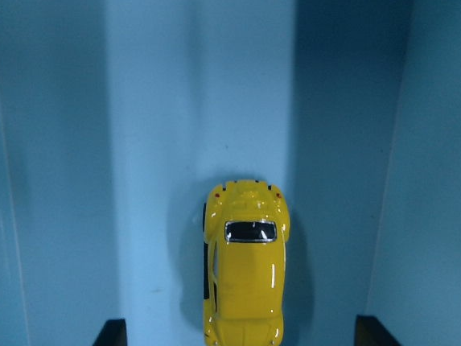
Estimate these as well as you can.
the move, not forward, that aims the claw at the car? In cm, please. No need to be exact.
The move is 1 centimetre to the right and 4 centimetres up.
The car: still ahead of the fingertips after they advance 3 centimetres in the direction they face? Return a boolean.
true
